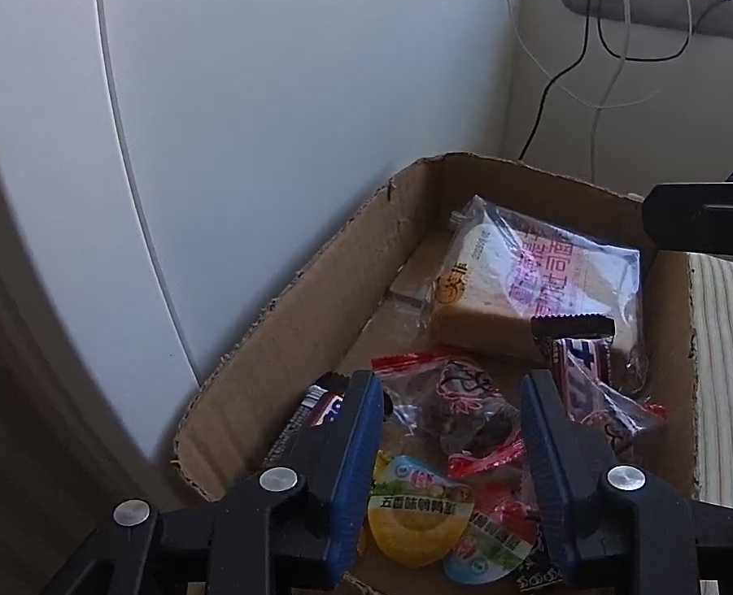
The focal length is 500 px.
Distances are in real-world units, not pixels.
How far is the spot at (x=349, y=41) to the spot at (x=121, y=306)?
~0.160 metres
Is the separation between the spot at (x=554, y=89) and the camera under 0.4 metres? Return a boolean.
false
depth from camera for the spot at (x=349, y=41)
~0.215 metres
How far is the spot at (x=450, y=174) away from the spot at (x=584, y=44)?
~0.390 metres
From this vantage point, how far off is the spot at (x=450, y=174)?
~0.319 metres
